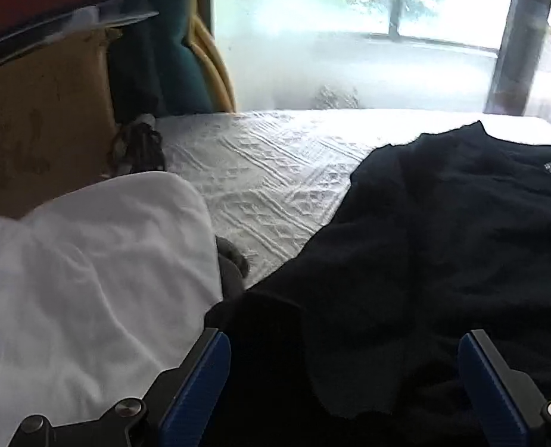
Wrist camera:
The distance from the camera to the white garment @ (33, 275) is 180mm.
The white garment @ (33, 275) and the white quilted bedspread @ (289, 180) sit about 207mm from each other.
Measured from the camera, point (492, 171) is 301mm away.
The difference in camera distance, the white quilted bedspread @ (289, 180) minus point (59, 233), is 91mm.
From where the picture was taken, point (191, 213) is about 225mm away.
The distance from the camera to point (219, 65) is 384mm.
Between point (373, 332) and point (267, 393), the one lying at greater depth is point (373, 332).
